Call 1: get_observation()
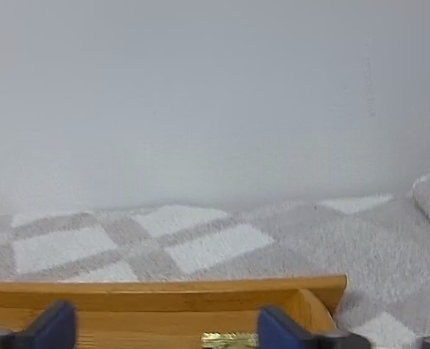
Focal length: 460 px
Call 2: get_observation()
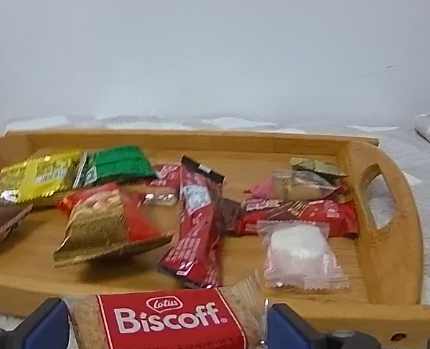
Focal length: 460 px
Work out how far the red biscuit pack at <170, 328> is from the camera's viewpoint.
About 5in.
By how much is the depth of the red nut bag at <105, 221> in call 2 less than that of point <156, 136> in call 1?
10in.
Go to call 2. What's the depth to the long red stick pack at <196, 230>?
About 10in.
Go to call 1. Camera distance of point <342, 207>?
About 18in.
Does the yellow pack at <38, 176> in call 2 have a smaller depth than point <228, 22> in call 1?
Yes.
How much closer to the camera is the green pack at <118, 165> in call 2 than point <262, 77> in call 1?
4in.
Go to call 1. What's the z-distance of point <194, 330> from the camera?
About 10in.
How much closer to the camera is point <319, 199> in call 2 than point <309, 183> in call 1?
7in.
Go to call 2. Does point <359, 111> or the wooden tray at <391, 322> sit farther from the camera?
Point <359, 111>.
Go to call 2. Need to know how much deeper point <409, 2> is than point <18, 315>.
About 13in.
